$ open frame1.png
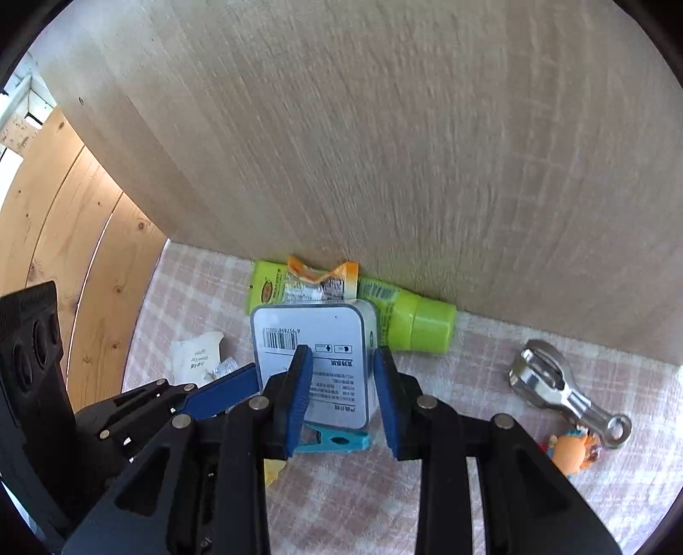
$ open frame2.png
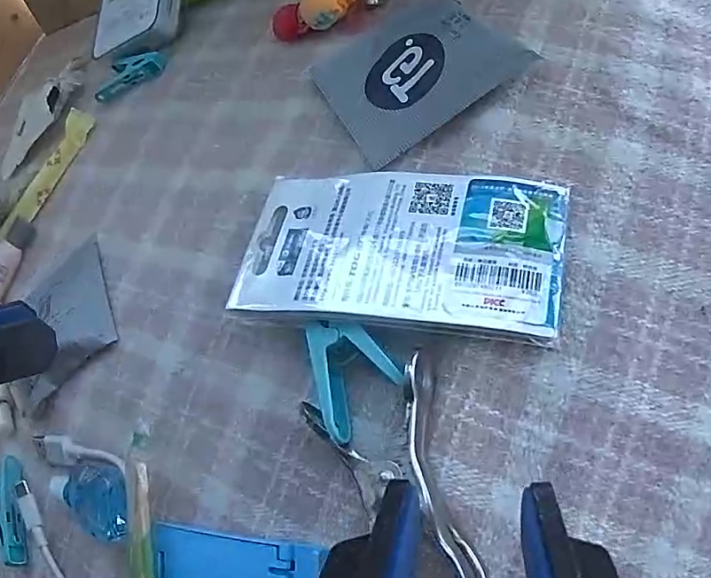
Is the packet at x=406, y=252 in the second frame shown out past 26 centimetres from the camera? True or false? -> False.
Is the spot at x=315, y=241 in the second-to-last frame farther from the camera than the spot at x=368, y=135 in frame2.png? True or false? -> False.
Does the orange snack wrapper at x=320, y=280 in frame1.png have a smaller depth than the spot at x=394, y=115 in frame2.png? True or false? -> True.
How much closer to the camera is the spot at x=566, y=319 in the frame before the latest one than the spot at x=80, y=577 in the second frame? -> 10.4 centimetres.
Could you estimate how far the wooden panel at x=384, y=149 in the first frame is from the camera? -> 6.8 centimetres.
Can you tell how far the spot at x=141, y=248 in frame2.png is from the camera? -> 24.4 centimetres.
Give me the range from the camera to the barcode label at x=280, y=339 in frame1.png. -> 12.6 centimetres.
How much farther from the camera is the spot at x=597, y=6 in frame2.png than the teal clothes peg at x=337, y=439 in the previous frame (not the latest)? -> 6.2 centimetres.
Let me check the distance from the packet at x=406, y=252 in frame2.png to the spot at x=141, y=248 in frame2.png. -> 14.2 centimetres.
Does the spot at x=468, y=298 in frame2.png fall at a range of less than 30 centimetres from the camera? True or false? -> True.
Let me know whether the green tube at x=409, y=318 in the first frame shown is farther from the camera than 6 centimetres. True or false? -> True.
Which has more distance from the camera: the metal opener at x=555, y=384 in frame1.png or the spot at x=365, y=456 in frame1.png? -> The spot at x=365, y=456 in frame1.png.
